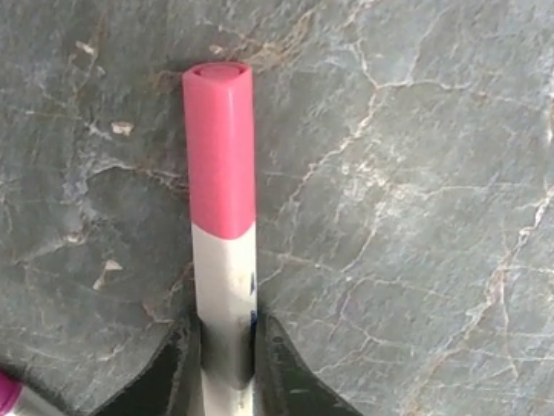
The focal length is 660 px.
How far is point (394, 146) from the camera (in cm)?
12.7
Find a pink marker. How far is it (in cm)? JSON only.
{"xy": [216, 97], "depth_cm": 11.1}
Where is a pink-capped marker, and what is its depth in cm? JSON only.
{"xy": [14, 406], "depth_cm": 15.8}
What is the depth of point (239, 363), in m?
0.145
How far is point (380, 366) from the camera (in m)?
0.157
